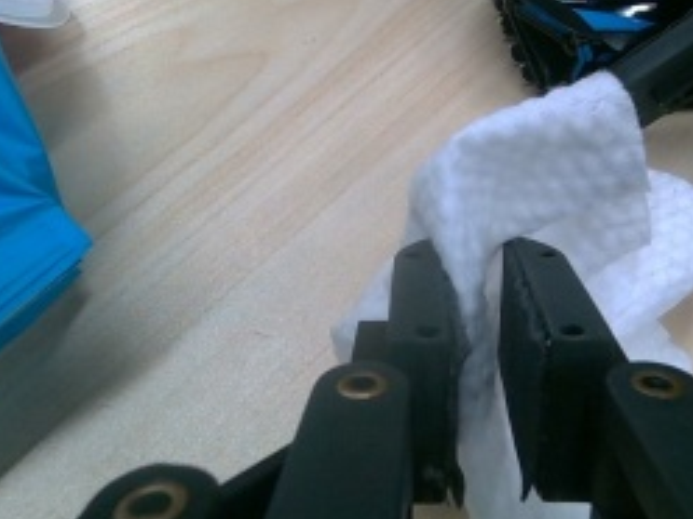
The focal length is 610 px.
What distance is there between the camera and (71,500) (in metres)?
0.122

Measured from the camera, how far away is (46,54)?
0.557 feet

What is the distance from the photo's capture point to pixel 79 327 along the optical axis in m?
0.137

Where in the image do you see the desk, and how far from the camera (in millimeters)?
[244,85], 172 millimeters

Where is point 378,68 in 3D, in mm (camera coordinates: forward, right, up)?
(180, 10, 57)

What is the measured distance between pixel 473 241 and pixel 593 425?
0.120 feet

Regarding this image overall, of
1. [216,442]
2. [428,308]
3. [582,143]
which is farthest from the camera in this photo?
[216,442]

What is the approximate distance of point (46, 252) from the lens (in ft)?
0.343

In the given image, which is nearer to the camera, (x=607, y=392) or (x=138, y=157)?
(x=607, y=392)

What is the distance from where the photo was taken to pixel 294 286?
0.146 m

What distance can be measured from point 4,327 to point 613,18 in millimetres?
162

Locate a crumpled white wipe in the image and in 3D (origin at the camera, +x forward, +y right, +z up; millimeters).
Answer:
[565,196], at (108, 41, 12)

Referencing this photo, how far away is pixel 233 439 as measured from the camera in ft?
0.424

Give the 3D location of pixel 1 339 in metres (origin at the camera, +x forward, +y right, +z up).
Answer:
(0.119, -0.063, -0.015)

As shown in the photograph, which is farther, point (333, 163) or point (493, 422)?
point (333, 163)

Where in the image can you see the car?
[688, 1]

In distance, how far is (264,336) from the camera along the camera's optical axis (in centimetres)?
14.0

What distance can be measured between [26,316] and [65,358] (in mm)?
14

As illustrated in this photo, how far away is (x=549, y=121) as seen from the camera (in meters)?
0.102

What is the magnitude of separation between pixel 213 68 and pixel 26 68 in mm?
47
